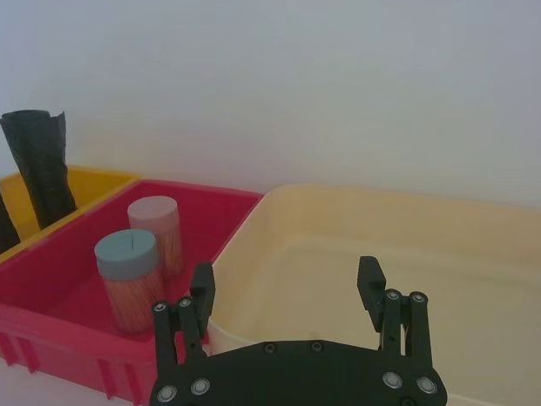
Could you estimate how far the point at (108, 60) is from the camera? In mm, please. No need to be exact.
=> about 442 millimeters
Could you estimate how far the point at (491, 89) is from the camera? In mm, please. No need to be exact.
=> about 320 millimeters
Could you estimate how far the point at (92, 321) is from the camera? In mm, please. No need to be exact.
=> about 322 millimeters
Could you estimate how far the point at (106, 220) is from the camera? In mm, please. No need to be exact.
=> about 387 millimeters
Could you estimate how far the point at (210, 212) is from the camera? In mm, please. No need to be exact.
=> about 425 millimeters
Could you estimate how far the point at (454, 301) is from the camera? In mm, please. No need to be exact.
=> about 336 millimeters
Find the depth of the point at (327, 108). In mm, please. No need to be exact.
=> about 385 millimeters
